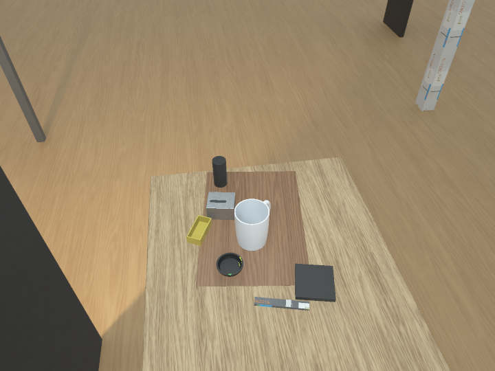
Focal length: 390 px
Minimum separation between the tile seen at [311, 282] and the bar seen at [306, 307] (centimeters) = 0.6
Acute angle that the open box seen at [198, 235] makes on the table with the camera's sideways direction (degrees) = 72
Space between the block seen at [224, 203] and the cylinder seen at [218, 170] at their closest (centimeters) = 5.4
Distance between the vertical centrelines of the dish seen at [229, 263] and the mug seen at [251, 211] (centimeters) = 8.7
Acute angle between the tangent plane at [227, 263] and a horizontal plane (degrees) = 0
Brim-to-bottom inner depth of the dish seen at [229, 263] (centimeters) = 1.0
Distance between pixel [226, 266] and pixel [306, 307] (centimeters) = 18.0
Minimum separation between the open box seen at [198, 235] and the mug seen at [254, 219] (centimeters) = 6.5
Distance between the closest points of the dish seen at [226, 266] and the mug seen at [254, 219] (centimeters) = 2.6
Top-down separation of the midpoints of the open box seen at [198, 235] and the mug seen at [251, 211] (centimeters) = 11.7
